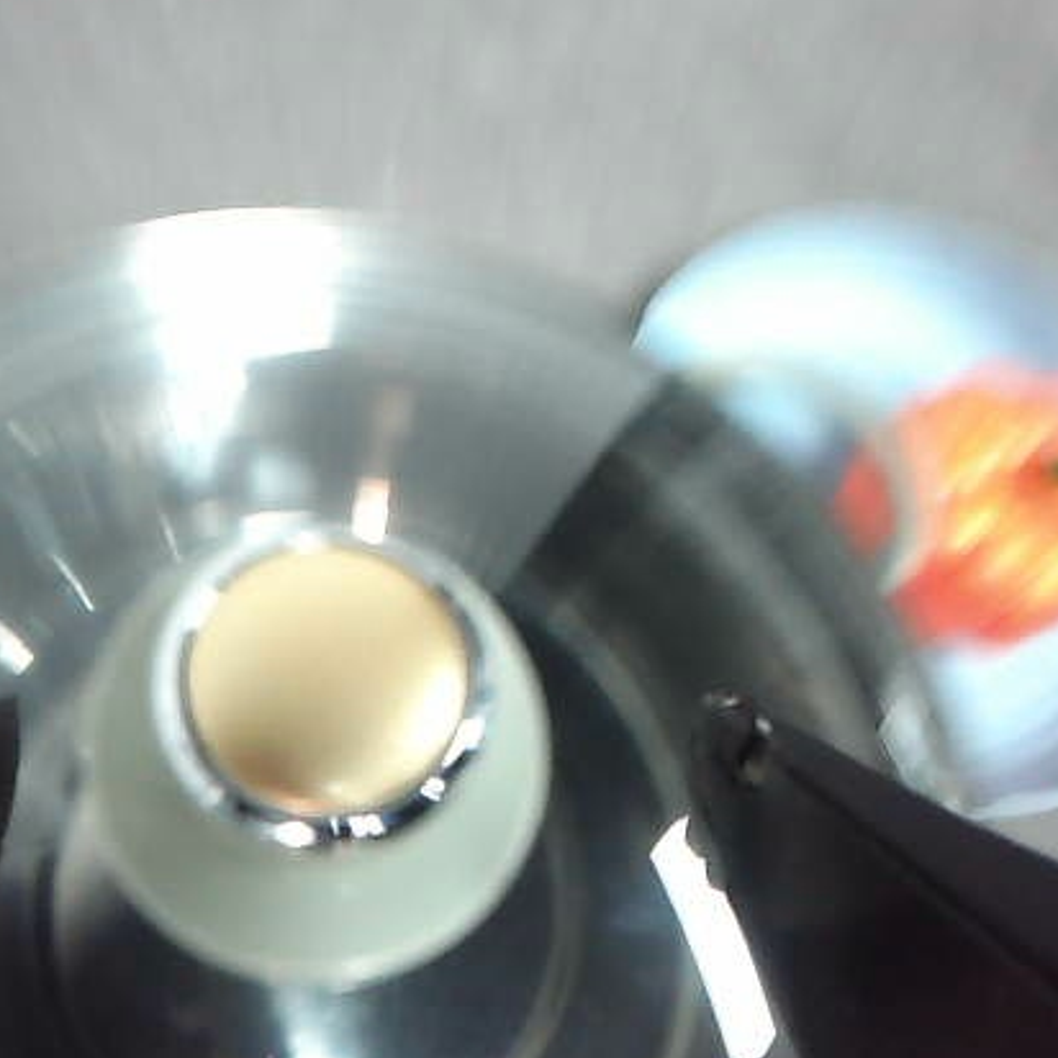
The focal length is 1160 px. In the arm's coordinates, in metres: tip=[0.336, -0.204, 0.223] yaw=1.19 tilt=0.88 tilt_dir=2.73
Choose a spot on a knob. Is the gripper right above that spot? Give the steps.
Knob: pixel (329, 753)
Going straight down, the gripper lands at: (354, 783)
Offset right in the picture ≈ -0.003 m
Offset up in the picture ≈ 0.004 m
Picture right, in the arm's axes = (cos(yaw), sin(yaw)) = (cos(1.19), sin(1.19)) = (0.372, 0.928)
Picture up, in the arm's axes = (-sin(yaw), cos(yaw)) = (-0.928, 0.372)
Move = offset right × picture right + offset up × picture up = -0.003 × (0.372, 0.928) + 0.004 × (-0.928, 0.372) = (-0.005, -0.001) m
Target = tip + move = (0.336, -0.204) + (-0.005, -0.001) = (0.331, -0.205) m
Distance to move = √((-0.005)² + (-0.001)²) = 0.005 m
Lined up (within 0.02 m)? 0.005 < 0.02, so yes
